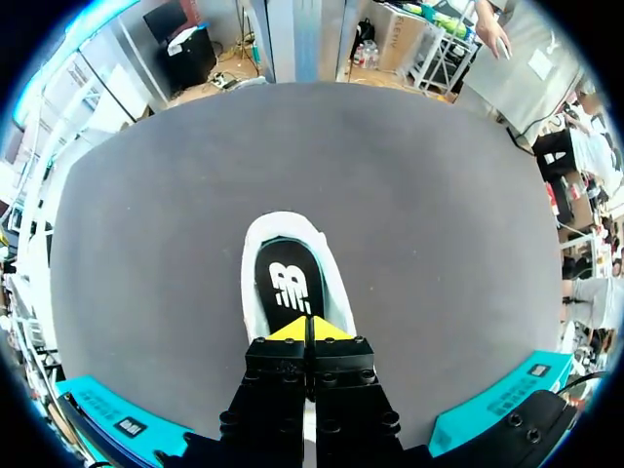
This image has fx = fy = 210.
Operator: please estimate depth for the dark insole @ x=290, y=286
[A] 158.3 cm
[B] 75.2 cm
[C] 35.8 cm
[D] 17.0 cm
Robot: [D] 17.0 cm
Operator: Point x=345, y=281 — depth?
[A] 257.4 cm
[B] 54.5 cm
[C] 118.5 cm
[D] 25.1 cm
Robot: [D] 25.1 cm
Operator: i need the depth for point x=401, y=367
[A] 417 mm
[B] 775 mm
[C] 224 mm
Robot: [C] 224 mm
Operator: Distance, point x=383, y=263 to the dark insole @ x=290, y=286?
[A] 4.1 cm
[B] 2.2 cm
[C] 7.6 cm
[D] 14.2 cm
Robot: [D] 14.2 cm
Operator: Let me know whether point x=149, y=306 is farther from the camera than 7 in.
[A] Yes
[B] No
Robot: [A] Yes
